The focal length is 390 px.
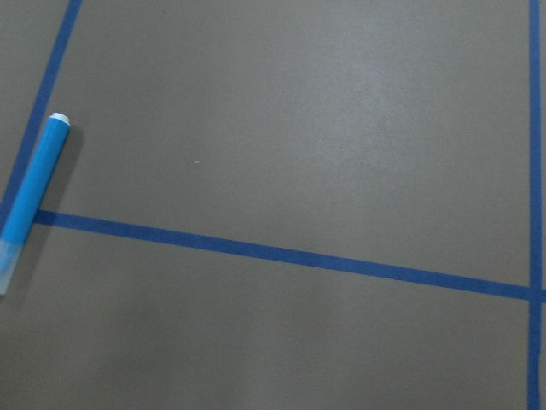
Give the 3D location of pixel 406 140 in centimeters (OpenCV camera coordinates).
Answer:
(10.3, -4.9, 30.4)

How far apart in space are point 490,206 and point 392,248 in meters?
0.086

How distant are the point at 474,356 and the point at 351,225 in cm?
12.8

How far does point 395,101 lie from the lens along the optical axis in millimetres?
309

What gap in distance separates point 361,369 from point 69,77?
29.5 centimetres

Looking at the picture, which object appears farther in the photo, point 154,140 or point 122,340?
point 154,140

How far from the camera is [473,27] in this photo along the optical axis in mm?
327

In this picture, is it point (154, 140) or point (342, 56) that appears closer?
point (154, 140)

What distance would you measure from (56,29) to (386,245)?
29.4cm

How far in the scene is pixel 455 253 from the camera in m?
0.292

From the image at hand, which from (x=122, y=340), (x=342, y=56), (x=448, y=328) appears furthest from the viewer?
(x=342, y=56)

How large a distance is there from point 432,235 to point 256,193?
0.135 metres

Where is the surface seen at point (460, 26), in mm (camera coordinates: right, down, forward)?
(156, -147, 326)

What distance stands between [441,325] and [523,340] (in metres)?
0.063

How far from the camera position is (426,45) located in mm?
320

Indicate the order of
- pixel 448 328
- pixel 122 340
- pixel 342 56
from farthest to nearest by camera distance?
pixel 342 56 > pixel 448 328 > pixel 122 340

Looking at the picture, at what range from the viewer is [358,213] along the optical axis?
29.0 cm

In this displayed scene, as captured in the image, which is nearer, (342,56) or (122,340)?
(122,340)

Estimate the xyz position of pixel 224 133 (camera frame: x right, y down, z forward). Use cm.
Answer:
(-3.6, -5.2, 29.1)

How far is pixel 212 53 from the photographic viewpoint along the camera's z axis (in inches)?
11.89

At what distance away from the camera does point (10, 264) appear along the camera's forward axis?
26.2 cm

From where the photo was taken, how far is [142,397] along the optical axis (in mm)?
256

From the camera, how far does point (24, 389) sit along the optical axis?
250 millimetres
